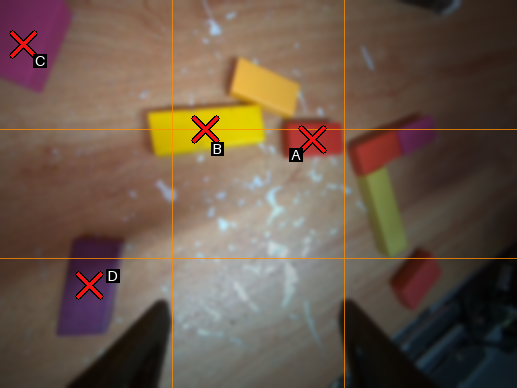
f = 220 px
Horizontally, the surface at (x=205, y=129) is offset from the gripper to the left.
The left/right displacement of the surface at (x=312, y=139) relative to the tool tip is 6 cm to the right.
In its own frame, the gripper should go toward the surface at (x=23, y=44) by 15 cm to the left and 10 cm up.
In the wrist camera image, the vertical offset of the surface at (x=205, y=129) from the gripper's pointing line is 5 cm up.
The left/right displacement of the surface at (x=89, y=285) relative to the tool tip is 11 cm to the left.
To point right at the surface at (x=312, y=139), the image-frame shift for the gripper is up.
